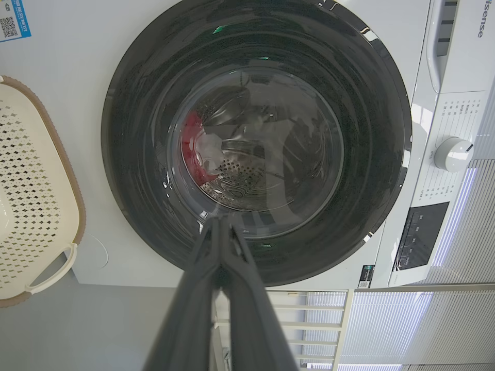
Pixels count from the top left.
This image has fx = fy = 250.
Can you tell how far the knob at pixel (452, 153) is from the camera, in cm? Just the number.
34.6
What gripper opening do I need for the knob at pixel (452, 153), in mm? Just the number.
45
